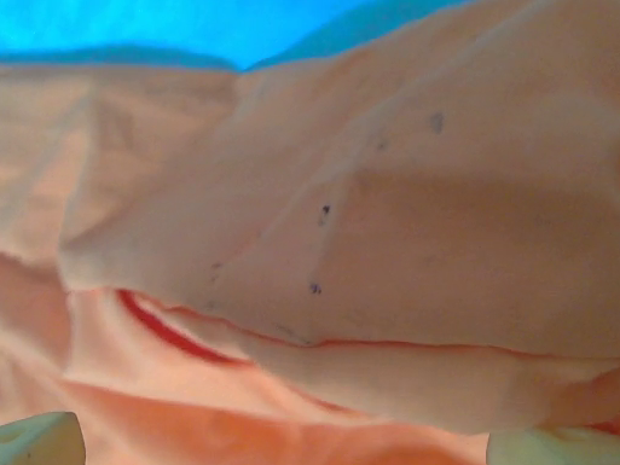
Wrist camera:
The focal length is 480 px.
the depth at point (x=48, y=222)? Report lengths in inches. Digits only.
9.6
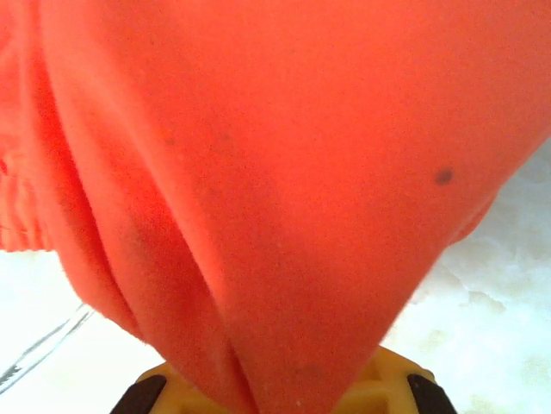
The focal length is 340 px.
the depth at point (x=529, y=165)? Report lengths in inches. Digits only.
5.8
